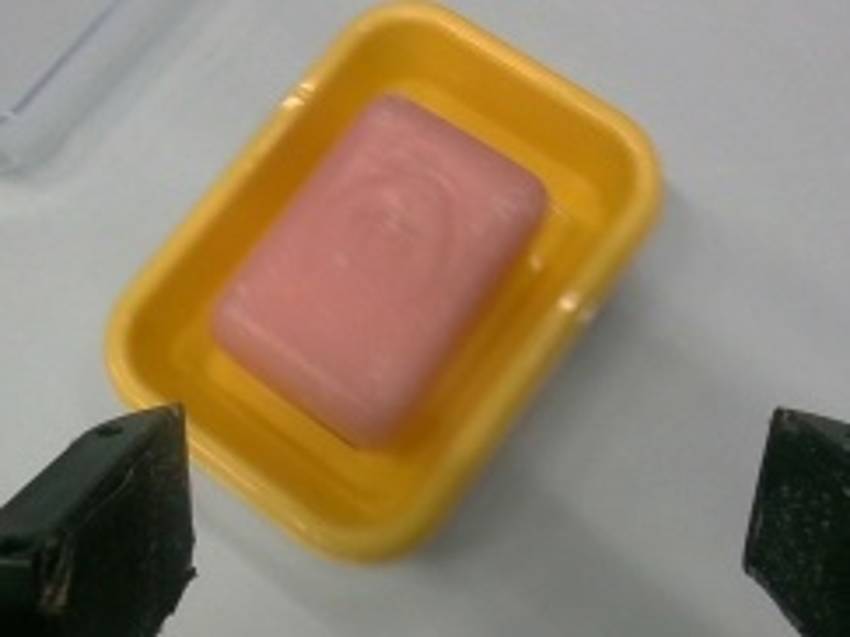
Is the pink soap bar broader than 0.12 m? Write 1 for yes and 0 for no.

0

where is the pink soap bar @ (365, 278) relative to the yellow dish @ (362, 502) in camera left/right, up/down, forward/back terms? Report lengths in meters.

right by 0.001 / up by 0.052 / back by 0.005

